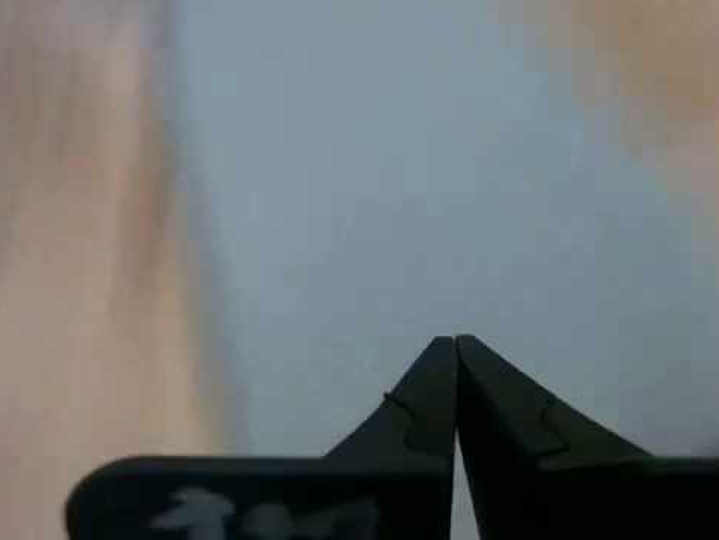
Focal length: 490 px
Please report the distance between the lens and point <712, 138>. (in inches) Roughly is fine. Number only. 6
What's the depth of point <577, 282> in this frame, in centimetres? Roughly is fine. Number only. 14
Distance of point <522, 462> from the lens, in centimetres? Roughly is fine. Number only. 6
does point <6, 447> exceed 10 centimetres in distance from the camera yes
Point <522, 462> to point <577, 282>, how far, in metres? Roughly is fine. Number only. 0.10
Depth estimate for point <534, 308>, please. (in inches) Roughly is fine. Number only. 6
